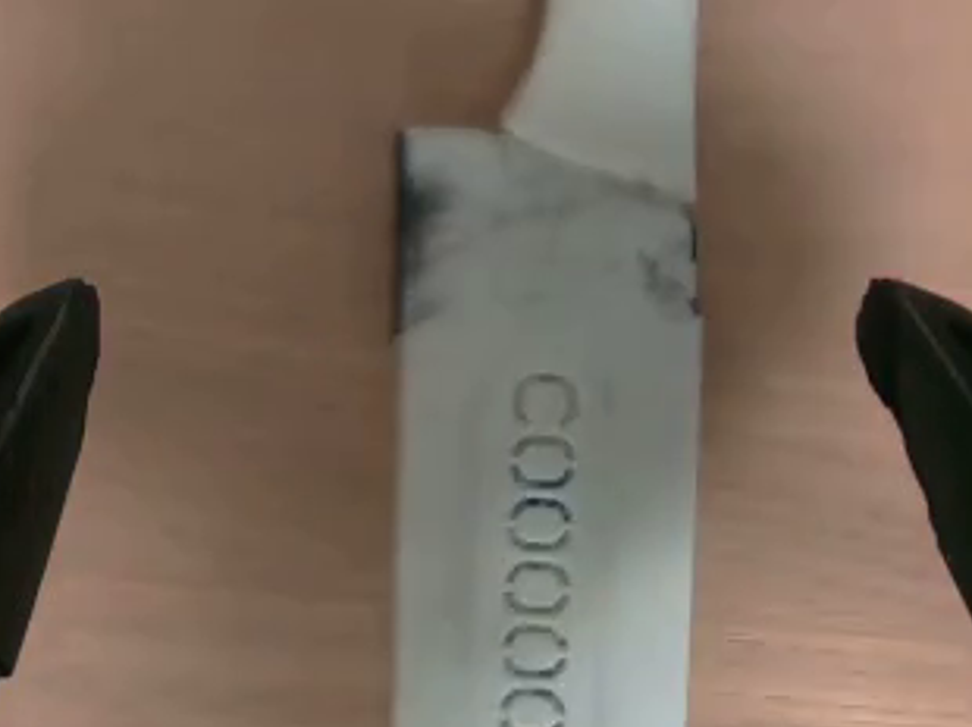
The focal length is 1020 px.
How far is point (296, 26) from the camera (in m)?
0.179
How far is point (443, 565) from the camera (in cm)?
16.2
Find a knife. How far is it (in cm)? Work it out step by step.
Position in the image: (550, 252)
Edges: (400, 314), (700, 324)
Size in the image = √((700 - 400)² + (324 - 314)²) = 300 px
Actual size ≈ 4.9 cm
Distance from the camera = focal length · actual size / size in the image = 1020 · 4.9 / 300 = 16.7 cm
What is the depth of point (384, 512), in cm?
17.2
